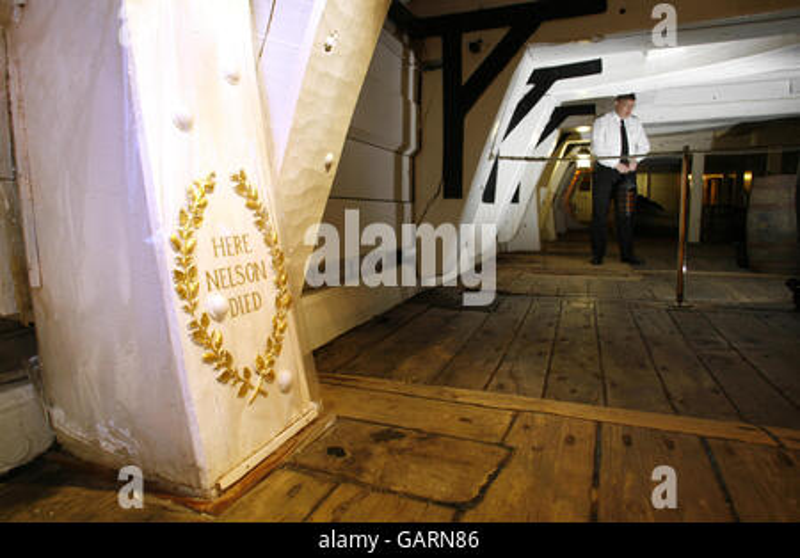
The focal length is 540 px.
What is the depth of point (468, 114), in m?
4.250
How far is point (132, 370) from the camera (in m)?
1.784
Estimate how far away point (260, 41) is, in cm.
205.6
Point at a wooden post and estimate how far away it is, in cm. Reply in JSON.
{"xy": [683, 230], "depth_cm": 366.5}
